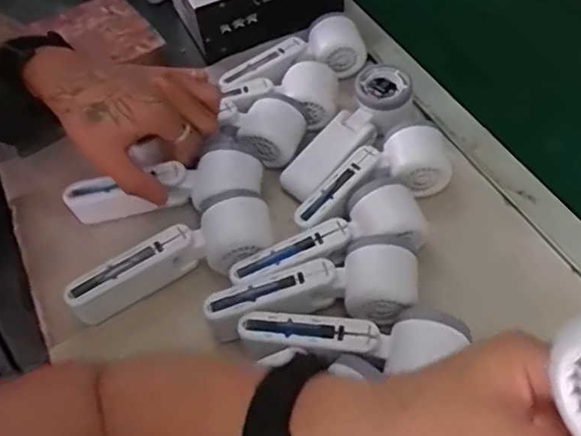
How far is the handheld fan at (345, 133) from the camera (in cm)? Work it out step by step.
Edges: (404, 73), (286, 191)
Real span ≈ 16.7 cm
Apparent span = √((404 − 286)² + (191 − 73)²) = 167 px
Focal length ≈ 600 px
Distance from the camera = focal length × real span ÷ apparent span = 600 × 16.7 ÷ 167 = 60.0 cm
